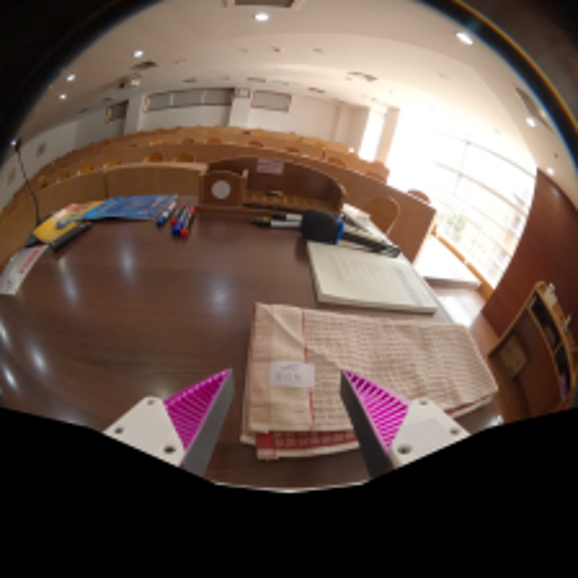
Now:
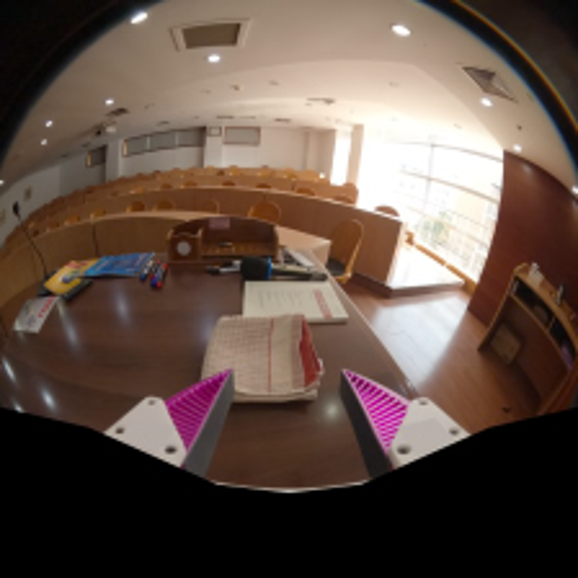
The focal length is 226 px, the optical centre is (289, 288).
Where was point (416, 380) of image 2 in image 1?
hidden
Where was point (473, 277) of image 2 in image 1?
[490, 281]
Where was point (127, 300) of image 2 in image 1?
[136, 251]
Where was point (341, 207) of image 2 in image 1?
[377, 183]
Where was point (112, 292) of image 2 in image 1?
[116, 240]
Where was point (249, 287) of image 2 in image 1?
[315, 250]
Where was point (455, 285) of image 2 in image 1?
[472, 284]
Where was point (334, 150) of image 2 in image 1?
[365, 128]
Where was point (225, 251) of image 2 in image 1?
[274, 201]
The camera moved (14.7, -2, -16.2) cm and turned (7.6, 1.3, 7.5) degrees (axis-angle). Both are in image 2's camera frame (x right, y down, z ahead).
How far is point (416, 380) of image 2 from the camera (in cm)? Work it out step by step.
In image 1: hidden, so can't triangulate
Depth by eye: about 150.0 cm
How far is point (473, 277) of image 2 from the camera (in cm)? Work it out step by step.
In image 1: (490, 281)
Lens distortion: too large to triangulate
Depth by eye: about 288.8 cm
